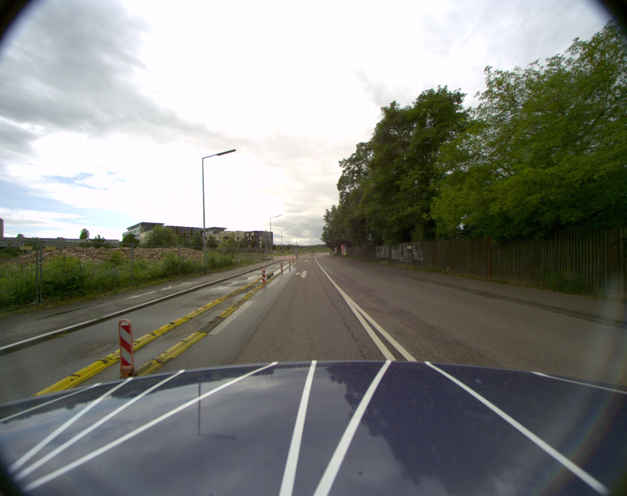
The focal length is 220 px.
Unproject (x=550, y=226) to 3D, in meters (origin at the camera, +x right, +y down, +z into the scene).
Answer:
(8.21, -0.82, 7.68)

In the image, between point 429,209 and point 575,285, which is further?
point 429,209

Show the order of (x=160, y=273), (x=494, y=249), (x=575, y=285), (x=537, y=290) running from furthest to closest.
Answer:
(x=160, y=273) > (x=494, y=249) > (x=537, y=290) > (x=575, y=285)

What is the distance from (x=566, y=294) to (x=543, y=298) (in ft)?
1.96

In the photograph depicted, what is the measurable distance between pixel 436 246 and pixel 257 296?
1162cm

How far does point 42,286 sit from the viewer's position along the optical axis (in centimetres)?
670

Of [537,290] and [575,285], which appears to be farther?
[537,290]

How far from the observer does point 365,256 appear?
30727mm

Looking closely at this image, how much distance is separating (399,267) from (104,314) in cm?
1754

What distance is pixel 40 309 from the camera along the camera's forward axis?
6327 mm

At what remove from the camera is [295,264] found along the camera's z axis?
28.4 meters

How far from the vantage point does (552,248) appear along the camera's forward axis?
7901 mm

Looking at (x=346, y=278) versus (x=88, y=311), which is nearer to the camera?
(x=88, y=311)

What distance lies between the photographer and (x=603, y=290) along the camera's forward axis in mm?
6592

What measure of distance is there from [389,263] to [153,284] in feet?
59.5

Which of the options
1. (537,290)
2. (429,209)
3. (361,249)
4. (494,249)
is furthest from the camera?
(361,249)

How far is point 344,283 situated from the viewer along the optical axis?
37.5ft

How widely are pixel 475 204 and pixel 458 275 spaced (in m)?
5.50

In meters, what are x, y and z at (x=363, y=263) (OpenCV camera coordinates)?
(5.62, 1.47, 25.32)

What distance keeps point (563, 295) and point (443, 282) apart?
12.8ft

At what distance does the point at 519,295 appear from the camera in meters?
7.59

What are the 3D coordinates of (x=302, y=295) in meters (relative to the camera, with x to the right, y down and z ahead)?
(-0.47, 1.75, 8.63)

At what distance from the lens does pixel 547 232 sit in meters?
7.88
